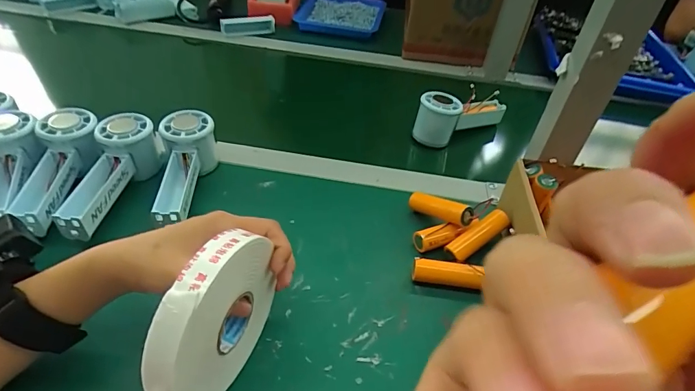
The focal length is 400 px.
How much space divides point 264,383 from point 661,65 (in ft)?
3.024

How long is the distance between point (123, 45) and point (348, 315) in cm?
84.8

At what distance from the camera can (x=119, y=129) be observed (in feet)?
1.428

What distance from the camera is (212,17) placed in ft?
2.555

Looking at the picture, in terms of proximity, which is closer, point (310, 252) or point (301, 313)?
point (301, 313)

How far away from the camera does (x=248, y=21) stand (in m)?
0.785

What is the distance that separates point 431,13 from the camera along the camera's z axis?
26.58 inches

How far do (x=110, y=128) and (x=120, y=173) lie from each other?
0.056 meters

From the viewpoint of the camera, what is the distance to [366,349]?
0.336 m

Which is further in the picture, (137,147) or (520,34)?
(520,34)

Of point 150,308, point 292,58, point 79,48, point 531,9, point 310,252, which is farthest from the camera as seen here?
point 79,48

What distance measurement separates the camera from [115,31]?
0.870 metres

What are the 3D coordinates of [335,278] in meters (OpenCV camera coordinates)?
(-0.011, 0.079, 0.384)

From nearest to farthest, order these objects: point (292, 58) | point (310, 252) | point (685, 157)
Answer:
point (685, 157), point (310, 252), point (292, 58)

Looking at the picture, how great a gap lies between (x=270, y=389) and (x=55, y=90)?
122.2 centimetres

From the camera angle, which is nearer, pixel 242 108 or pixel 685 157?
pixel 685 157

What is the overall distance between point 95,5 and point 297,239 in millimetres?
755

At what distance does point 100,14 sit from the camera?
0.807 metres

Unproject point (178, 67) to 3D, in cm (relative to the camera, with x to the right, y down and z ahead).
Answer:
(-36.9, -27.9, 88.1)

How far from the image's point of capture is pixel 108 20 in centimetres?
82.0

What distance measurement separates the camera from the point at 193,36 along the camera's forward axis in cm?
82.0

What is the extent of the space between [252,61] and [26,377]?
673 mm

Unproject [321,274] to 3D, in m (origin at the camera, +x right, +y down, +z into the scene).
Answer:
(-0.025, 0.075, 0.385)
